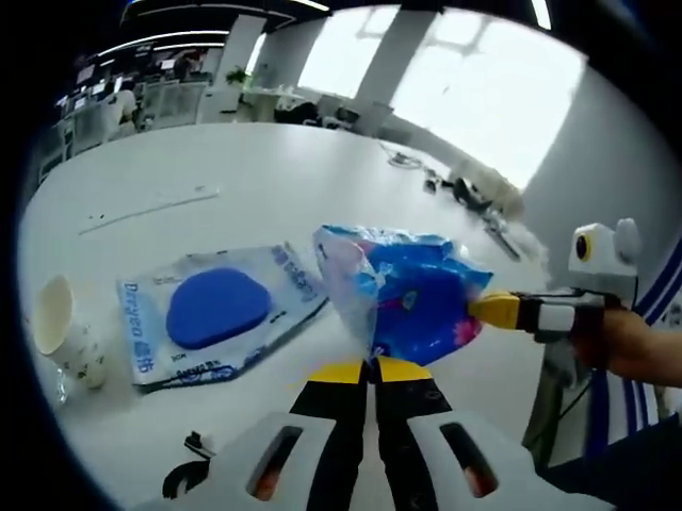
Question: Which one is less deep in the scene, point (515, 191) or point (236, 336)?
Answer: point (236, 336)

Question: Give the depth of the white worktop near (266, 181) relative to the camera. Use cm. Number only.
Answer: 39.3

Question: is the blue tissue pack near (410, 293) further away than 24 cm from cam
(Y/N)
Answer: N

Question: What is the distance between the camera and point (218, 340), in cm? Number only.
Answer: 15.9

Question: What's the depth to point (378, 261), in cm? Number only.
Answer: 13.9

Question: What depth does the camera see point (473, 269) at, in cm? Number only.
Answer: 17.0

